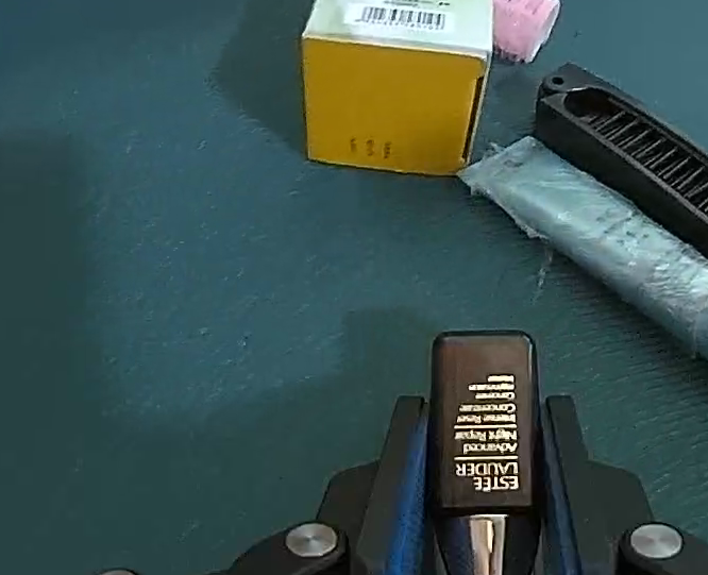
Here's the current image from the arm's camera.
Is point (x=649, y=92) more than 3.6 inches from where the picture was taken? Answer yes or no. Answer: yes
For my depth test, please say which of point (x=22, y=64) and the brown bottle @ (x=482, y=435) is the farther object. Answer: point (x=22, y=64)
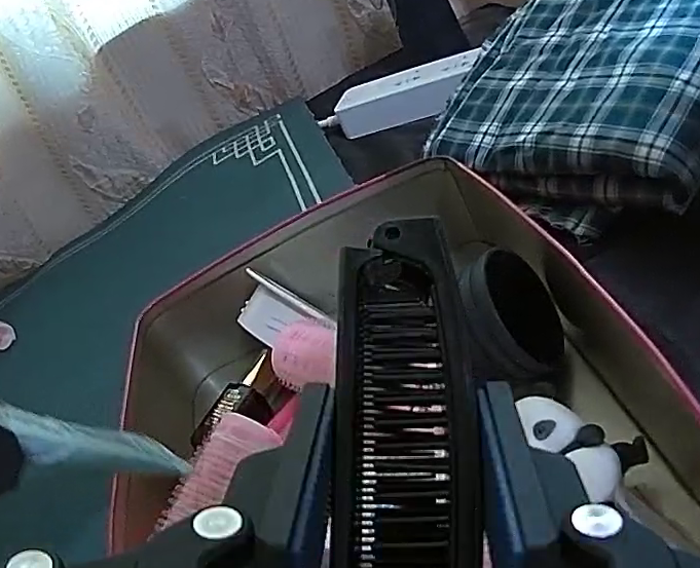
Is the black folding comb @ (x=405, y=455) more than 8 inches from where the picture was taken? Answer yes or no. Answer: no
For my depth test, please say which of point (x=204, y=518) and point (x=91, y=546) is the farther object. Answer: point (x=91, y=546)
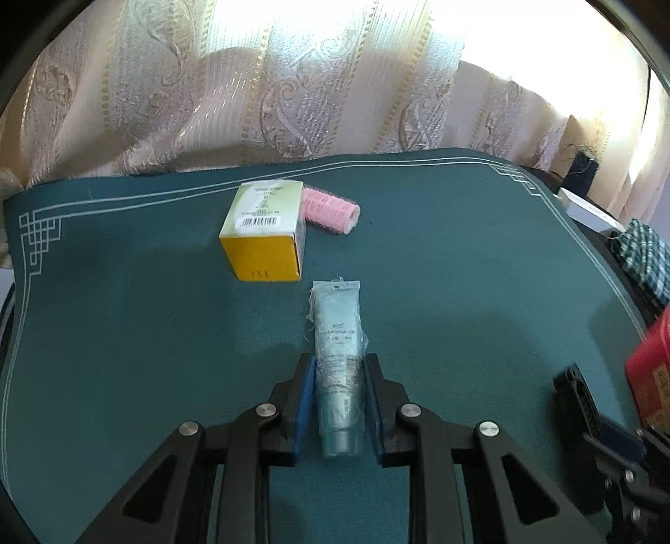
Is the green mat @ (x=126, y=335) more than 11 inches from where the picture was taken? Answer yes or no. Answer: no
For my depth test, please say which of point (x=271, y=271) and the pale blue tube @ (x=337, y=356) is the farther object. Answer: point (x=271, y=271)
